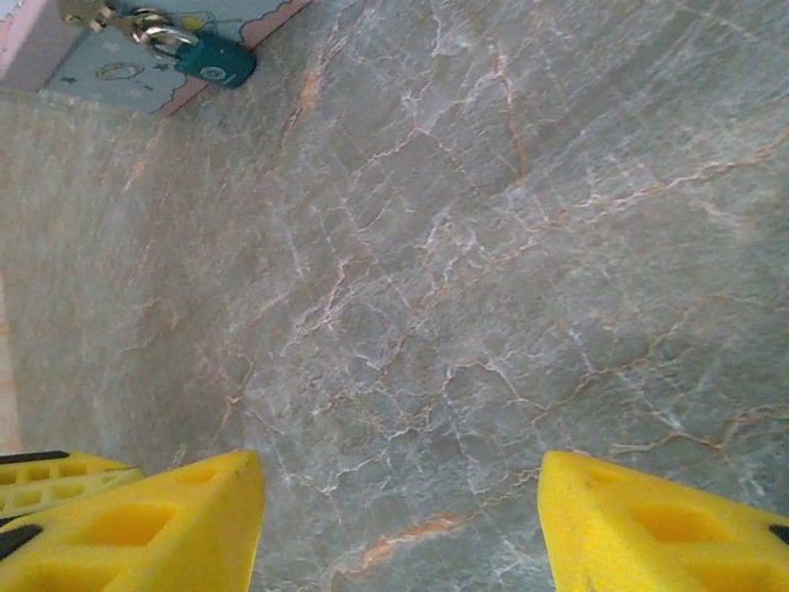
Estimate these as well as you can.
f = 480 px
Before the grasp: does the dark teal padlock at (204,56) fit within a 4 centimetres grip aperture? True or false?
True
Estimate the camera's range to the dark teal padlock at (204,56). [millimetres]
198
